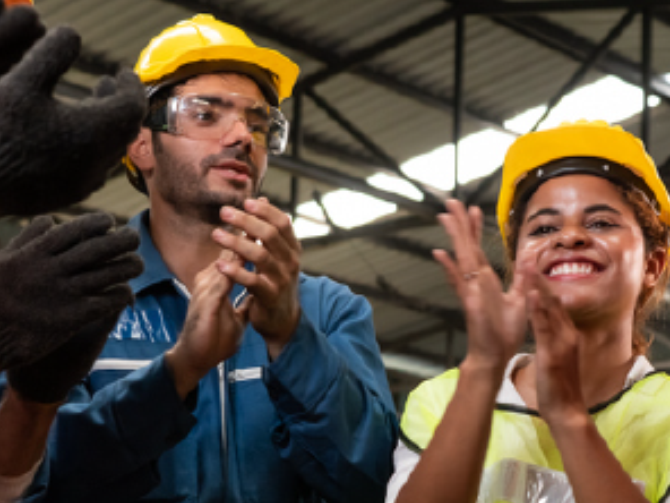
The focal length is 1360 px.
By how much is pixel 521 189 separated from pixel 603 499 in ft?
3.02

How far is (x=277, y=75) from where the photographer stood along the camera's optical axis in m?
3.55

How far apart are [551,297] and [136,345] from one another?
108 cm

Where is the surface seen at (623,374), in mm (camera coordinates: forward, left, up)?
(2802, -596, -255)

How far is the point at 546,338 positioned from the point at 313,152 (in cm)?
1087

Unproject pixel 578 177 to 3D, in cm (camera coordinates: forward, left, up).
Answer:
(292, -52, 16)

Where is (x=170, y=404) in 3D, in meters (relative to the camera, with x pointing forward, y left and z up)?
(2.68, 0.32, -0.30)

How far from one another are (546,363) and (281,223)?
680 millimetres

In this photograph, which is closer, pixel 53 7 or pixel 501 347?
pixel 501 347

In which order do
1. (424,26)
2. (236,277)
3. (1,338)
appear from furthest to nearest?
1. (424,26)
2. (236,277)
3. (1,338)

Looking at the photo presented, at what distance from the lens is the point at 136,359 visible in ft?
10.0

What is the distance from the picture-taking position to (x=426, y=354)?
20.3 metres

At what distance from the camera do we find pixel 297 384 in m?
2.75

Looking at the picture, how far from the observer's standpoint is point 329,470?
2799 mm

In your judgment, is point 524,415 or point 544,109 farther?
point 544,109

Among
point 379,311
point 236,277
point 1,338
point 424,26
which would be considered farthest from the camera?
point 379,311

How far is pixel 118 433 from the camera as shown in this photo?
267 centimetres

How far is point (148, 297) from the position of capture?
3178 millimetres

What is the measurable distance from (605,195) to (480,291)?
0.59 m

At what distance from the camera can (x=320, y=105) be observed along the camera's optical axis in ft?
40.0

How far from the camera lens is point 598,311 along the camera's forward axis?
2.80 meters

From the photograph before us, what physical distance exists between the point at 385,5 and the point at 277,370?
8.87m

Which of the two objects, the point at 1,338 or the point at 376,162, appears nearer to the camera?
the point at 1,338
